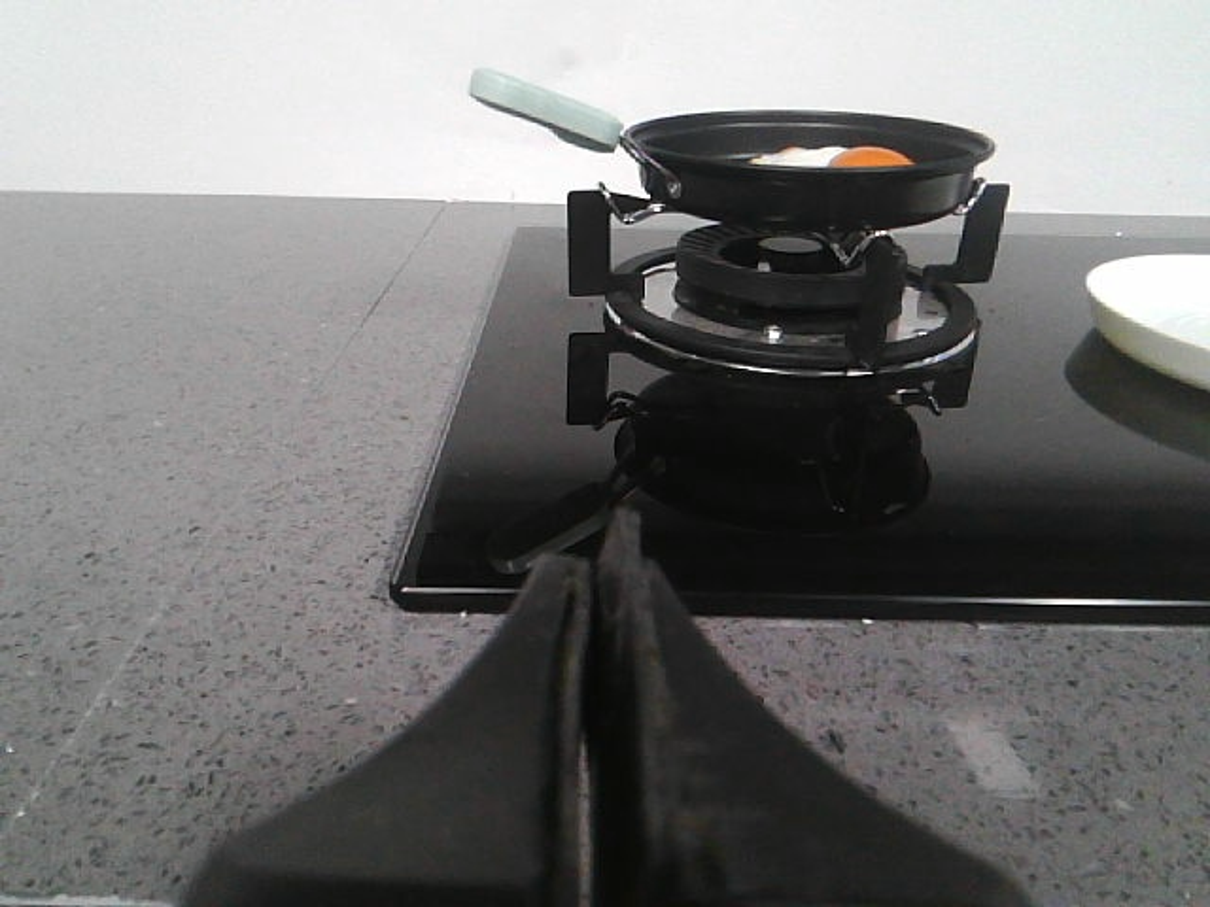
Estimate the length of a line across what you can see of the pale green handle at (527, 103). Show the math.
True size ≈ 6.2 cm
Edge pixels: (471, 82), (618, 138)
Size in the image = sqrt((618 - 471)^2 + (138 - 82)^2) = 157 px
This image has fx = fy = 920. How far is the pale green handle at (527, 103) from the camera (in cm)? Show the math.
Distance from the camera = focal length * true size / size in the image = 920 * 6.2 / 157 = 36.3 cm
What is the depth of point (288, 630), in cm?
23.8
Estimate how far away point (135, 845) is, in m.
0.179
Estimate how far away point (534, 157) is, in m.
0.698
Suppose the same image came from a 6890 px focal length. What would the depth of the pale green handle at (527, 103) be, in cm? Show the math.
Distance from the camera = focal length * true size / size in the image = 6890 * 6.2 / 157 = 272.1 cm
